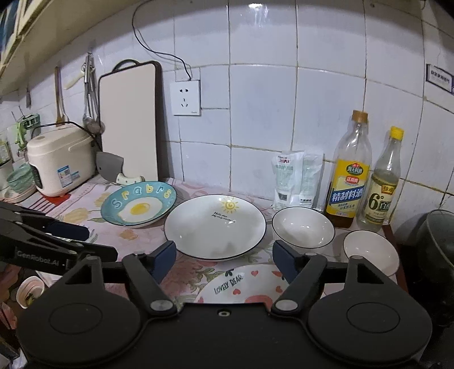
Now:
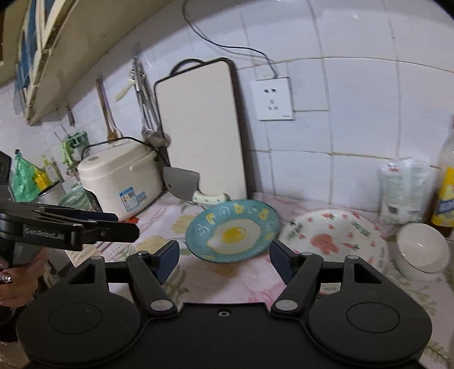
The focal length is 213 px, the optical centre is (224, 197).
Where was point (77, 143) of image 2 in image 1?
[30, 125]
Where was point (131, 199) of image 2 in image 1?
[66, 177]
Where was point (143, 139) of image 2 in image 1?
[83, 125]
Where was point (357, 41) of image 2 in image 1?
[262, 50]
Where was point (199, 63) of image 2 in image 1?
[135, 63]
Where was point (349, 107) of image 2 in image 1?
[246, 106]
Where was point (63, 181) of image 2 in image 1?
[13, 161]
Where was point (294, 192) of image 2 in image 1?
[200, 179]
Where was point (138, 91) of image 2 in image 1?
[85, 83]
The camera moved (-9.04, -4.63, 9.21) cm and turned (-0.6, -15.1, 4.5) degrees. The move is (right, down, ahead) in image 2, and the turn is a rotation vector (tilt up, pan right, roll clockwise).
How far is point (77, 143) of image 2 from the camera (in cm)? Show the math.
In image 1: (30, 125)
Lens distortion: too large to triangulate
Estimated depth ≈ 99.6 cm
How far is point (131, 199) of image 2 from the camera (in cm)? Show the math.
In image 1: (66, 177)
Lens distortion: too large to triangulate
Estimated depth ≈ 58.9 cm
